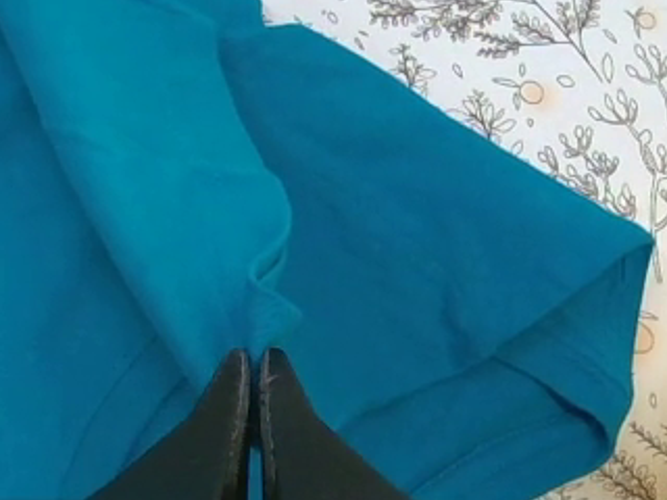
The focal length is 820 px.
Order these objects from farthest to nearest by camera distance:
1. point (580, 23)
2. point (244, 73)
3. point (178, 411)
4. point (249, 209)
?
point (580, 23) → point (244, 73) → point (178, 411) → point (249, 209)

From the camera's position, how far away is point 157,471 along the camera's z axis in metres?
0.09

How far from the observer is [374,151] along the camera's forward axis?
282 millimetres

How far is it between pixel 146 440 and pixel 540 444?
4.98 inches

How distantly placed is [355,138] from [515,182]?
5.6 cm

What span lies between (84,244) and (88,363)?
0.134 feet

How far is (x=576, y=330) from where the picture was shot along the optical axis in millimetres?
272

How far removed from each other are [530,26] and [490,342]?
0.12 metres

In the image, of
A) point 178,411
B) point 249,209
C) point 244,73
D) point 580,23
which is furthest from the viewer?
point 580,23

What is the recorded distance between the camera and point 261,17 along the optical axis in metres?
0.29

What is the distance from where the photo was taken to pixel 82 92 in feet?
0.71

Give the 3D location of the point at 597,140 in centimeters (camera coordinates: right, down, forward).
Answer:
(9.4, -3.9, 30.3)

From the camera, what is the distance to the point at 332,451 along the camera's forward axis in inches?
3.81

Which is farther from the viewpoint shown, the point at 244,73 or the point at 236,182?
the point at 244,73

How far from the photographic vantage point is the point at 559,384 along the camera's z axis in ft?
0.88

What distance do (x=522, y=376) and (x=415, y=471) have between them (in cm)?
4.6

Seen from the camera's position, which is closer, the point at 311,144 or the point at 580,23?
the point at 311,144

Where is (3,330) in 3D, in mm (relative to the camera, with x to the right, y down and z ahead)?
(-111, 27, 266)

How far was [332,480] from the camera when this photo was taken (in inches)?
3.44

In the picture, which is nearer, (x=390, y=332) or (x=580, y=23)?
(x=390, y=332)

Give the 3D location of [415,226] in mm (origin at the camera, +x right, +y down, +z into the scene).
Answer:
(27, -8, 279)

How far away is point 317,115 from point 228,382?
17.4 cm

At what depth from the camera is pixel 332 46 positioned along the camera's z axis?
0.28 metres
